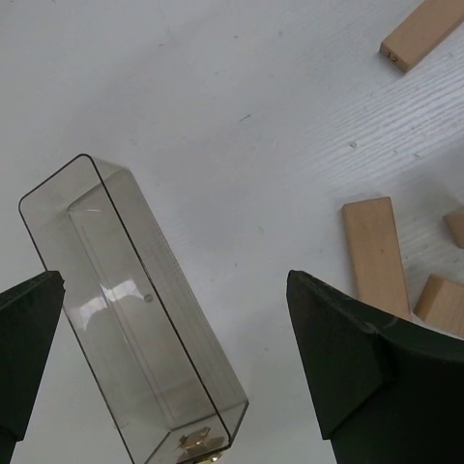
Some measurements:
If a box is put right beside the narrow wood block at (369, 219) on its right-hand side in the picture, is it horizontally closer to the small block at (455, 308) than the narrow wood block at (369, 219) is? Yes
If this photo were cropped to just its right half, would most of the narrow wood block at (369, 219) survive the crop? Yes
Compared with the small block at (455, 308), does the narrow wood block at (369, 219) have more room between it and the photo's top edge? No
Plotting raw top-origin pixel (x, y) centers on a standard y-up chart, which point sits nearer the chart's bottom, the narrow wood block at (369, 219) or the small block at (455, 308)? The narrow wood block
